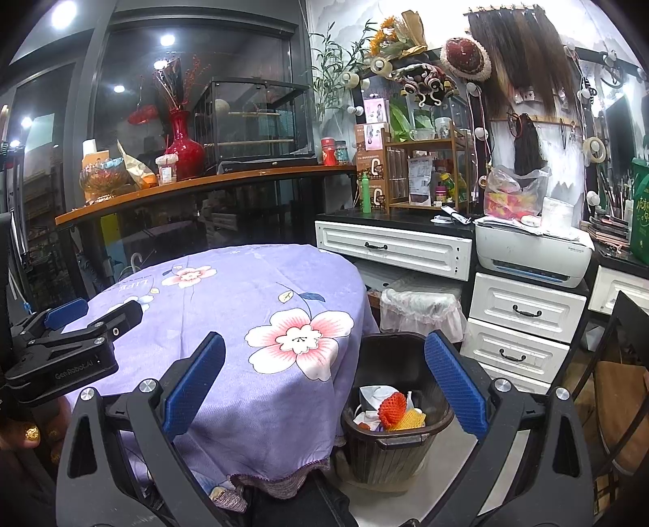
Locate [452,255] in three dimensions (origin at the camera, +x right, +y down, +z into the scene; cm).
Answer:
(43.6, -2.2, 77.1)

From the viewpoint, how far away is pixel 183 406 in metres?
0.071

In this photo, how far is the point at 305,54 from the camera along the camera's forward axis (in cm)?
137.2

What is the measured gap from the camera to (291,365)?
0.280 metres

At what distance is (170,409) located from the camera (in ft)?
0.204

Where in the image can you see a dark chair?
(621,377)

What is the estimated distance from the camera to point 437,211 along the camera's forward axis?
1.033 meters

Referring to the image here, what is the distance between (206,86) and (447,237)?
132.8cm

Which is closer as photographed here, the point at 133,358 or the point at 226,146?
the point at 133,358

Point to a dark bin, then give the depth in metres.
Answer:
(396, 446), 0.304 metres

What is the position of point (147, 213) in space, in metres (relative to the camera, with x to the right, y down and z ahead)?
(-1.425, -0.393, 1.609)

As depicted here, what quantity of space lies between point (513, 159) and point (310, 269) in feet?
3.258

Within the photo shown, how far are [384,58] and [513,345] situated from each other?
1.446m

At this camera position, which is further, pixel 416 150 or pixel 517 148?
pixel 416 150

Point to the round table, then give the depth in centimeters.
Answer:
(227, 324), 37.7 centimeters

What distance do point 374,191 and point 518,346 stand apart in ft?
3.250

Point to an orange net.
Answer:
[392,408]

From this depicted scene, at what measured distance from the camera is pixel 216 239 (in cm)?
242.1

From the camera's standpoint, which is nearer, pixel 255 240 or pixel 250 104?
pixel 250 104

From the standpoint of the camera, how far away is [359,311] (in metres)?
0.398

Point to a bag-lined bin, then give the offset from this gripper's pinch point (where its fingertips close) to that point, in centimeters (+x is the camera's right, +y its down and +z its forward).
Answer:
[420, 310], offset (35.8, 14.7, 74.9)

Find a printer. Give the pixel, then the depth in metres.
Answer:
[531, 251], 0.531 metres

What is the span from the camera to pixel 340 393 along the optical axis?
12.91 inches
